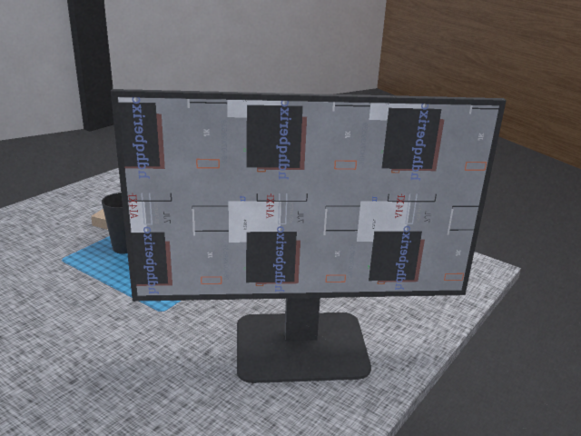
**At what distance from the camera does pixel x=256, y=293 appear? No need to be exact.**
approximately 96cm

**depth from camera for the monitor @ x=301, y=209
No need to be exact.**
approximately 89cm

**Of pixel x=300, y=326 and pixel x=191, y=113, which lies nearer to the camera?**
pixel x=191, y=113

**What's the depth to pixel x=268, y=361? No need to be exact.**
approximately 97cm

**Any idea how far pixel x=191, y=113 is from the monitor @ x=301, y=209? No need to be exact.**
approximately 22cm

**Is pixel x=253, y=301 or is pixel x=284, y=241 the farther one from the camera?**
pixel x=253, y=301

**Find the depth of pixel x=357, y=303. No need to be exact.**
approximately 114cm

